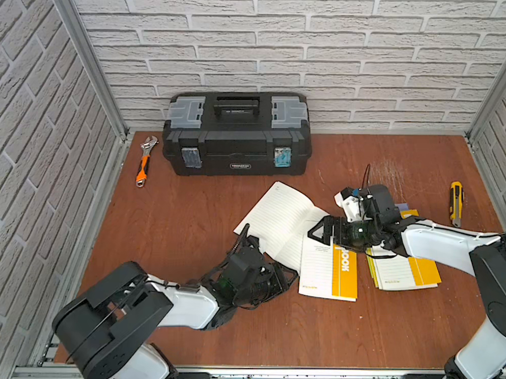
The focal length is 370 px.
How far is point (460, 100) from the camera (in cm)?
117.8
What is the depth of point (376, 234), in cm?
74.1
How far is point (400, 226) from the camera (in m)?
0.704
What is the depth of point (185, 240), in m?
0.980
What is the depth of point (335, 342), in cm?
82.2
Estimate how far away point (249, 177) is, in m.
1.104
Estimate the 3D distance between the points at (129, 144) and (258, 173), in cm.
44.8
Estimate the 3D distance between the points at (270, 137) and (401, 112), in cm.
50.0
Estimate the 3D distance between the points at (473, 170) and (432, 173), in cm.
13.3
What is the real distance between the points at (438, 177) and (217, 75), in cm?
73.4
